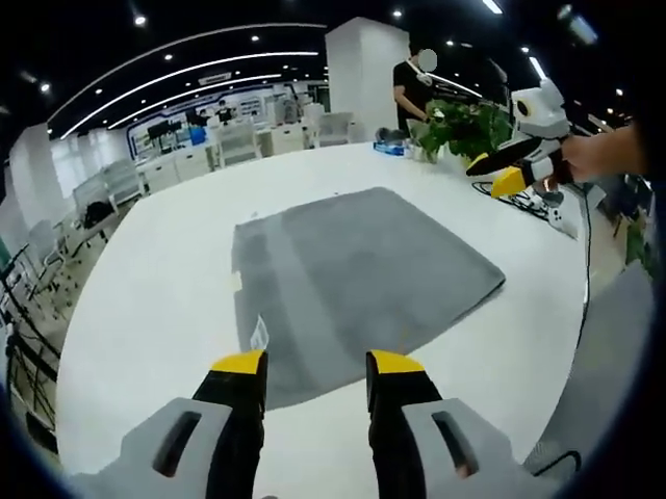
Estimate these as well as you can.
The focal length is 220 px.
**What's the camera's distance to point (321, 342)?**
approx. 21.8 centimeters

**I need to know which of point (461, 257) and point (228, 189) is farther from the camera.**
point (228, 189)

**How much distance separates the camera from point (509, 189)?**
approx. 18.2 centimeters

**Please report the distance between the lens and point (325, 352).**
approx. 20.8 centimeters

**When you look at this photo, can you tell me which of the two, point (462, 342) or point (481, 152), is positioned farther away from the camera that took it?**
point (481, 152)

